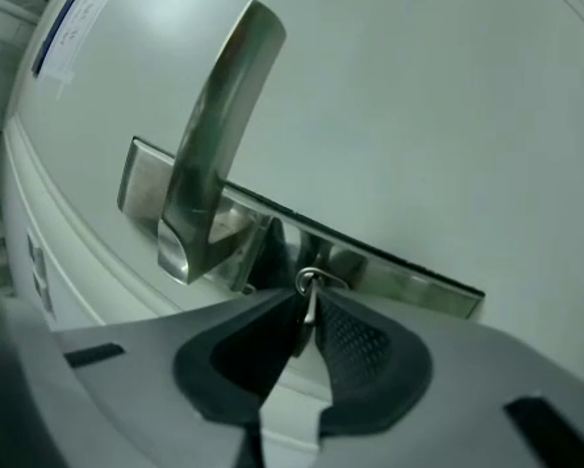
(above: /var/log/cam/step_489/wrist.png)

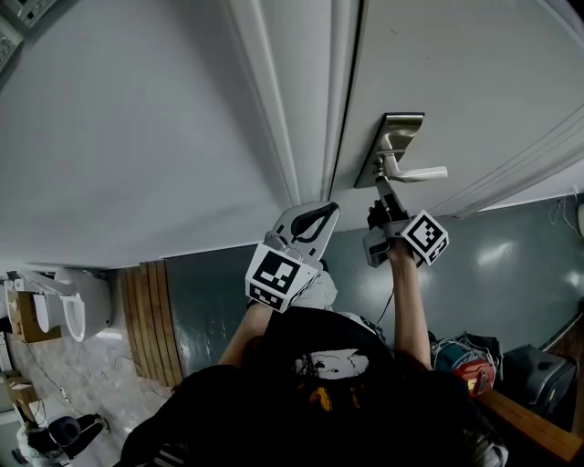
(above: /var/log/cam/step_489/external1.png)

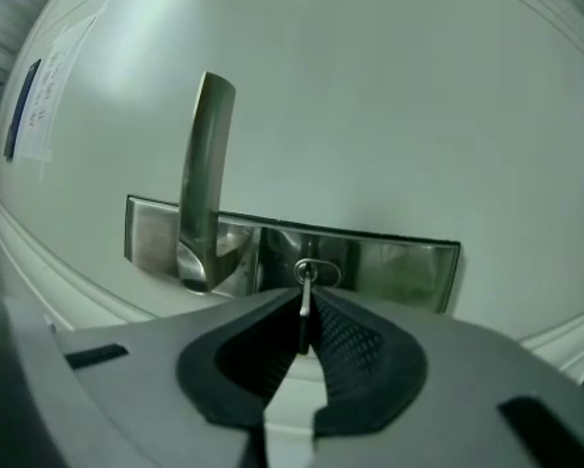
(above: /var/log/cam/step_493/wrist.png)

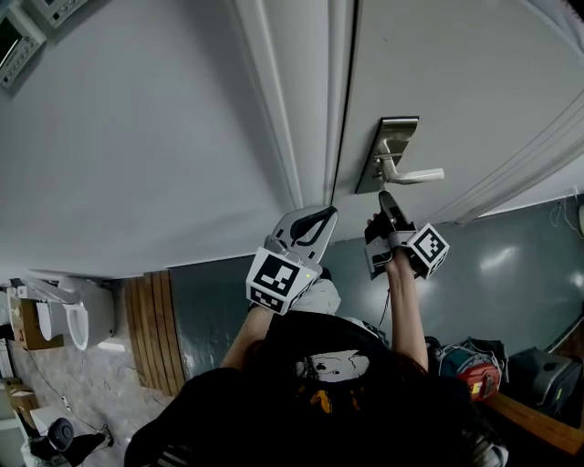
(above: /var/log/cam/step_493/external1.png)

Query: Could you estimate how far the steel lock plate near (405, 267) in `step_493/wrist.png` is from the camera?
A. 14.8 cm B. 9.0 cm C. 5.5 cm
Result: A. 14.8 cm
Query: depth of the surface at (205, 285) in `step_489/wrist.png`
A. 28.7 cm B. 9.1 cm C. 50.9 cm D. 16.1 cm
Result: D. 16.1 cm
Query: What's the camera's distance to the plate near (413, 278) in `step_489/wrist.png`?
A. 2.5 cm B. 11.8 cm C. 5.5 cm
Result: B. 11.8 cm
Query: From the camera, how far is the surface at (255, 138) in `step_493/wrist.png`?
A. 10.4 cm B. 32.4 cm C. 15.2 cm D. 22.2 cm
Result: C. 15.2 cm
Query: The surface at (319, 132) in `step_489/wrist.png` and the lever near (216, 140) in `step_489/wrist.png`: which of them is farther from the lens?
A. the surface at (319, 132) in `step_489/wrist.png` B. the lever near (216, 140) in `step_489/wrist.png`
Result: A. the surface at (319, 132) in `step_489/wrist.png`
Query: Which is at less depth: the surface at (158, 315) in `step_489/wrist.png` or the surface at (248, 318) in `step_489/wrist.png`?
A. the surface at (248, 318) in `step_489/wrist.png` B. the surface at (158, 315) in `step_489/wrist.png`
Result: A. the surface at (248, 318) in `step_489/wrist.png`
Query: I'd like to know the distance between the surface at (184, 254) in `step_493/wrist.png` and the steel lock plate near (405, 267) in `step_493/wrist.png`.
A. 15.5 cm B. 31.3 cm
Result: A. 15.5 cm
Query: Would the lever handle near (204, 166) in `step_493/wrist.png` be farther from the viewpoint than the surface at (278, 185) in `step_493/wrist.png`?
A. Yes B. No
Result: B. No
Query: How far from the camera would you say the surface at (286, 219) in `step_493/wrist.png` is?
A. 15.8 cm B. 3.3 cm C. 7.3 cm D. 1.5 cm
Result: A. 15.8 cm
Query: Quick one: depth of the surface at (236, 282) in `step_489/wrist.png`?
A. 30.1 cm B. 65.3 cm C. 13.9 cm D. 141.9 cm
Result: C. 13.9 cm
